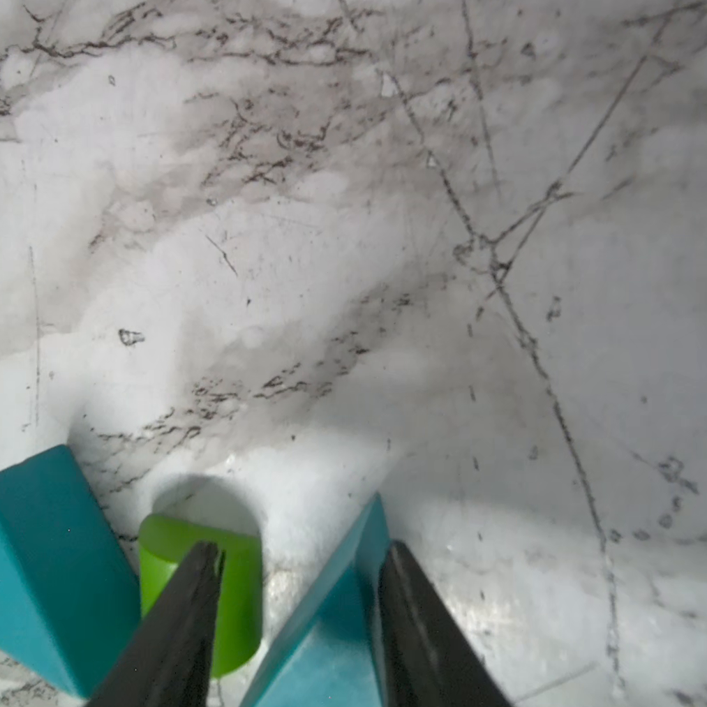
Moving the teal triangle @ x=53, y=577 away from the photo's centre by pulling: which side is the puller on, left or right? Return JSON.
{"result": "left"}
If the camera panned right, would the teal triangle's distance from the centre of the view grow? Return JSON.
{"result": "yes"}
